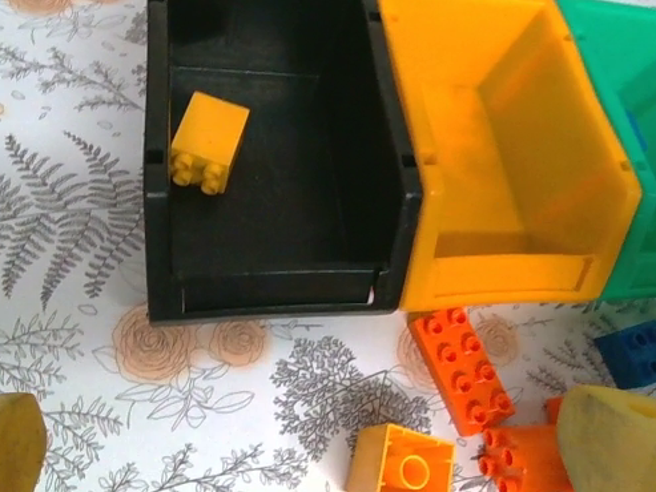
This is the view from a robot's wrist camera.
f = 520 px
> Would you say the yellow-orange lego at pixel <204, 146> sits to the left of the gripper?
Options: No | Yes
Yes
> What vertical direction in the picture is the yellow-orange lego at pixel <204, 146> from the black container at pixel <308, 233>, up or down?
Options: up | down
up
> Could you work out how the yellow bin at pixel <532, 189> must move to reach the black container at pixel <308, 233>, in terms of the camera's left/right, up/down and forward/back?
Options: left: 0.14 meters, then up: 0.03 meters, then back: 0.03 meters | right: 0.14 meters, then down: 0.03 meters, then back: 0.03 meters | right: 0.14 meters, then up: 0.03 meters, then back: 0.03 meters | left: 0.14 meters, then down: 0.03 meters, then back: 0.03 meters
left: 0.14 meters, then down: 0.03 meters, then back: 0.03 meters
